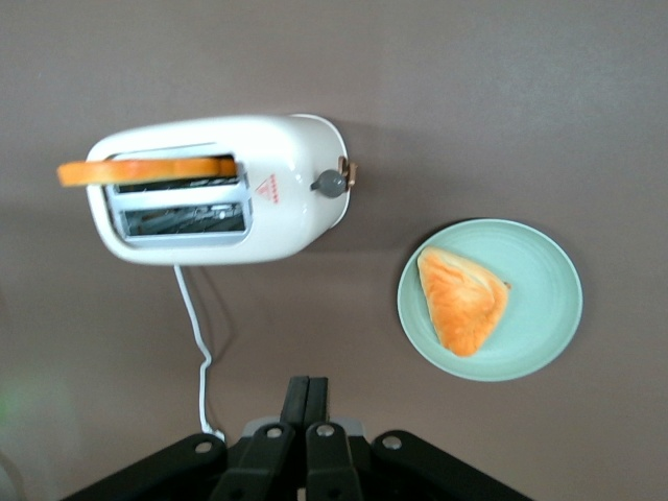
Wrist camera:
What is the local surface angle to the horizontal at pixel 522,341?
roughly 7 deg
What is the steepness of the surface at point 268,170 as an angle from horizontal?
roughly 3 deg
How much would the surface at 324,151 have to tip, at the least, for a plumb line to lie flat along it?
roughly 1 deg
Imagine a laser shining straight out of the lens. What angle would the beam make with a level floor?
roughly 69 deg
